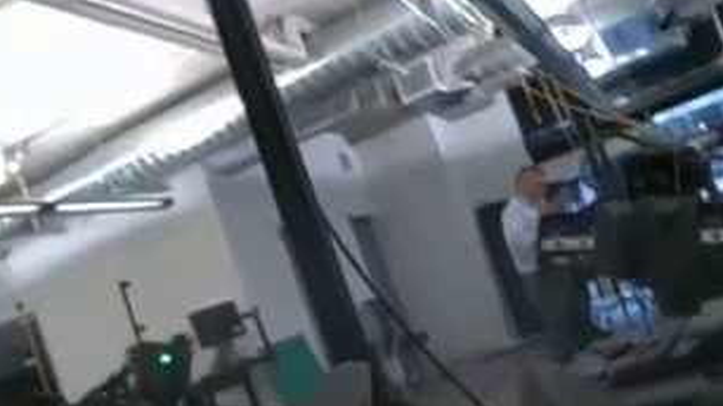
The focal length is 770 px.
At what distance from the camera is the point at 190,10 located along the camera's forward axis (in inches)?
164.52

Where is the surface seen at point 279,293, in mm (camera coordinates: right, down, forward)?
(-563, 640, 5332)

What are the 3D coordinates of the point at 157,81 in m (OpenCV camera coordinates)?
(-1.241, -0.733, 4.769)

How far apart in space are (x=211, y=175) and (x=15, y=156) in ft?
4.13

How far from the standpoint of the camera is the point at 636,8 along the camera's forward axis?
16.717 feet

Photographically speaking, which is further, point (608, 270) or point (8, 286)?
point (8, 286)

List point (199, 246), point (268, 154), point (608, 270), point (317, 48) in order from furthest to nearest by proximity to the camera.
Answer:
point (199, 246) → point (317, 48) → point (268, 154) → point (608, 270)

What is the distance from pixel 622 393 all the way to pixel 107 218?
484.3 cm

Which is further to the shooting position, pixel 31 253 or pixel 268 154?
pixel 31 253

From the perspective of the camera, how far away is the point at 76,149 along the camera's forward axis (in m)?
5.04

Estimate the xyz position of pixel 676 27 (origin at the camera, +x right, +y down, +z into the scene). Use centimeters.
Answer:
(215.5, -119.5, 523.7)

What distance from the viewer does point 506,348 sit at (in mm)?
5415

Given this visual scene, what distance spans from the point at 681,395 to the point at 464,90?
185.38 inches

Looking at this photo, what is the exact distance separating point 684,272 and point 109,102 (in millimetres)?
4629

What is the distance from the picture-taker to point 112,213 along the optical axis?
5427 millimetres

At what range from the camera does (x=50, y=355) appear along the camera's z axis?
534.7 cm

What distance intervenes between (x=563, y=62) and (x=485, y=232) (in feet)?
4.41

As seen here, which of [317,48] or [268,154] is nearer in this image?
[268,154]

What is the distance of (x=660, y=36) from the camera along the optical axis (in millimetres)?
5247

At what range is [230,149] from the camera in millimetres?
5344

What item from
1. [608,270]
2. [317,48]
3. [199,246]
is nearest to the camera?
[608,270]

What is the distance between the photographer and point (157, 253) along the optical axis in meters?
5.35

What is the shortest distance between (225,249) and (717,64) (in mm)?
3575
